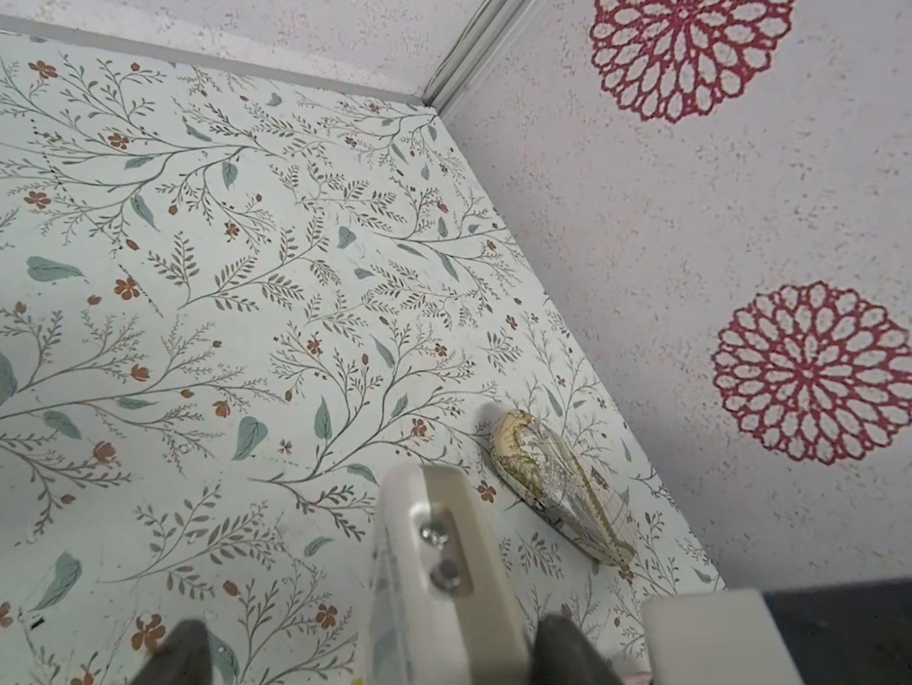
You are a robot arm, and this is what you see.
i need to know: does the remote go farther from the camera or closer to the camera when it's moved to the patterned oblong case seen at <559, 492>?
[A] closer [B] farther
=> [B] farther
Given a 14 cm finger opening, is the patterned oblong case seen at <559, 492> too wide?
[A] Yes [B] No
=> [B] No
